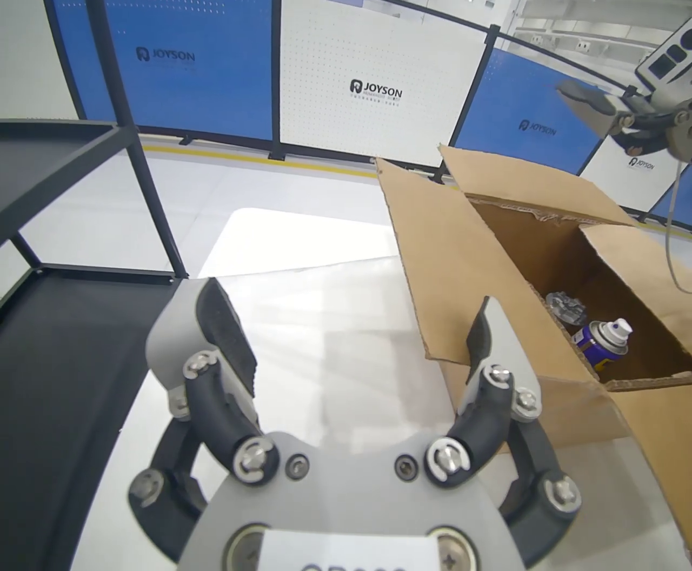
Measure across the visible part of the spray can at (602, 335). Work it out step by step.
Physical size: about 4.4 cm
Endpoints: (592, 321), (619, 358)
Size in pixels = sqrt((619 - 592)^2 + (358 - 321)^2) = 46 px
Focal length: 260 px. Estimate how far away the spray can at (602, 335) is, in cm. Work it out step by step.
Distance = focal length * physical size / size in pixels = 260 * 4.4 / 46 = 24.9 cm
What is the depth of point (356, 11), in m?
1.57
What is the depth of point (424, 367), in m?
0.32
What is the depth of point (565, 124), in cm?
214.8
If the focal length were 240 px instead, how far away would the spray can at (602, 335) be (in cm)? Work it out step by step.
Distance = focal length * physical size / size in pixels = 240 * 4.4 / 46 = 23.0 cm
